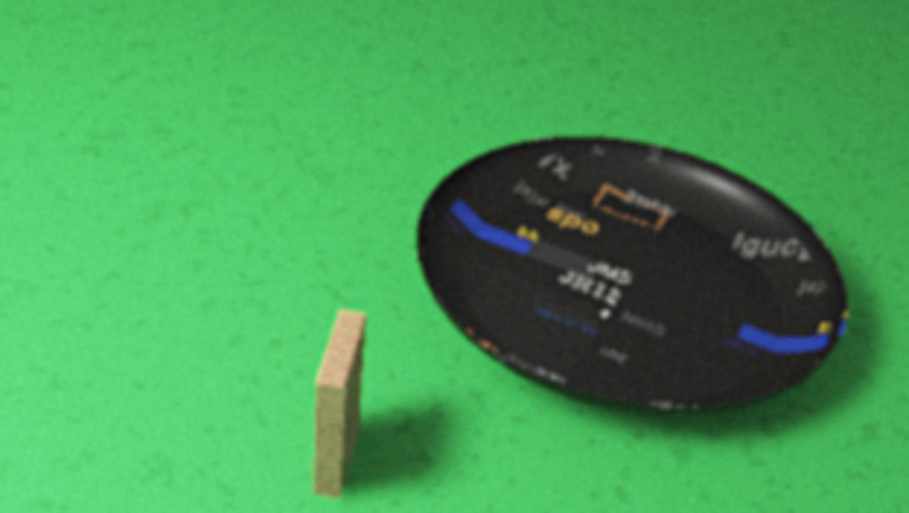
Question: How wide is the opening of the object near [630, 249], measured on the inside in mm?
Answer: 196

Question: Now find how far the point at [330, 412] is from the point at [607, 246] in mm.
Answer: 206

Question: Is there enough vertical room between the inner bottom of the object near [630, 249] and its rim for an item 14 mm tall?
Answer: Yes.

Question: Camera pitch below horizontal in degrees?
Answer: 38

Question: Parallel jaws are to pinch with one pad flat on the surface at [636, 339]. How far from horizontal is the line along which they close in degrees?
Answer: 90

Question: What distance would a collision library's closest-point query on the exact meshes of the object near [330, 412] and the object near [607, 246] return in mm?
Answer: 50

